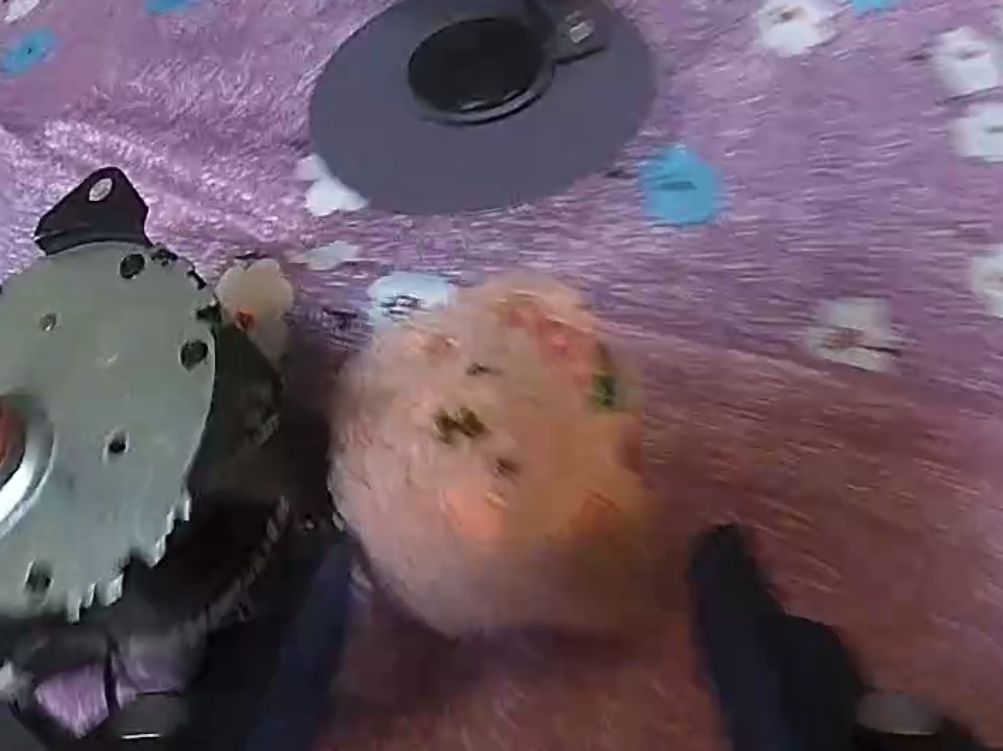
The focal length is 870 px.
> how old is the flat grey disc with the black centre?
Can't tell from a photo.
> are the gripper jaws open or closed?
Open.
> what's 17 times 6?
17 times 6 is 102.
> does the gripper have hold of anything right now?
It doesn't look like it, the round peach-coloured thing is between the jaws but there's a gap on the right side.
> Teleop here, how wide is the round pink soft packet at (x=494, y=456) so I can set the jaws?
1.7 in.
